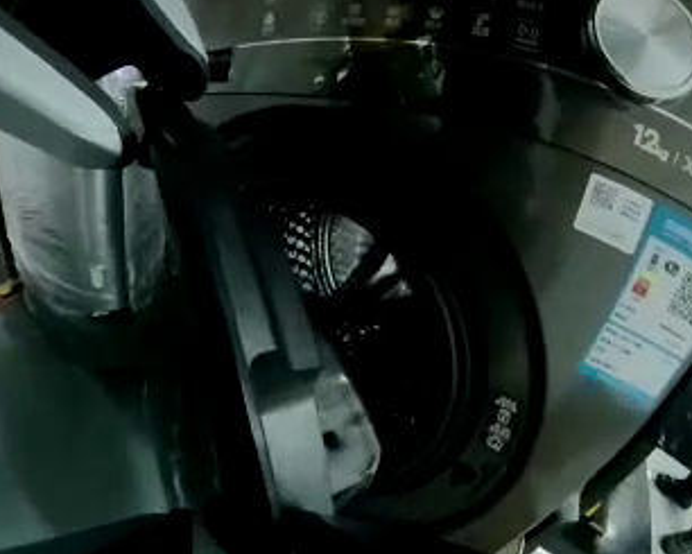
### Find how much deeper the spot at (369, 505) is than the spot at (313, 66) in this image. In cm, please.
11.5 centimeters.

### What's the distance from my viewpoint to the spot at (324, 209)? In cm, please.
29.2 centimeters.

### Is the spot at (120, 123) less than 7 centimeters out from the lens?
No.

